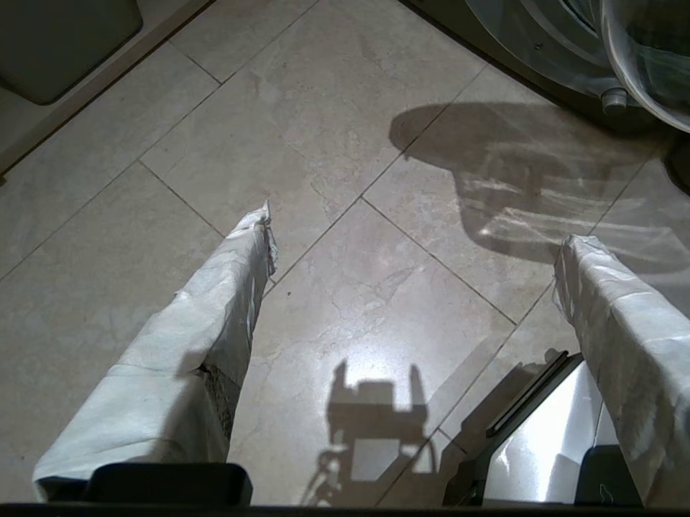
distance from camera to the floor tiles at x=344, y=143	86 centimeters
direct distance the point at x=419, y=239–the floor tiles at x=344, y=143	22 centimeters
distance between the point at x=485, y=331 and the point at x=492, y=42	52 centimeters
the point at x=485, y=331 depth (from camera)	76 centimeters
the point at x=251, y=44 depth value	92 centimeters
distance from the point at x=282, y=384 to the point at x=405, y=314	23 centimeters
